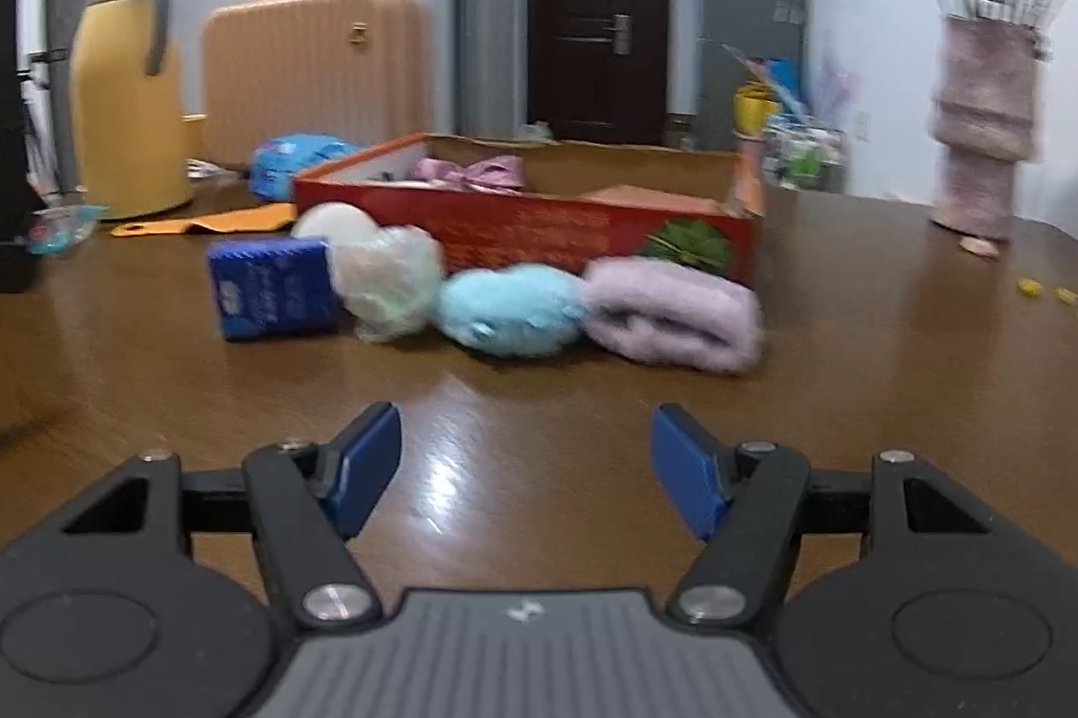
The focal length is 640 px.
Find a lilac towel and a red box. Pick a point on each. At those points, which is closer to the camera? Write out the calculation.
Lilac towel: at (652, 310), depth ≈ 32.9 cm
Red box: at (547, 224), depth ≈ 39.2 cm
Depths: 32.9 < 39.2
Answer: lilac towel
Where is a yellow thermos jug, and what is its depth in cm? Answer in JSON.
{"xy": [123, 62], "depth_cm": 55.9}
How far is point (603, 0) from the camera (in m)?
4.598
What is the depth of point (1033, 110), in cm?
50.7
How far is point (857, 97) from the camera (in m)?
1.853
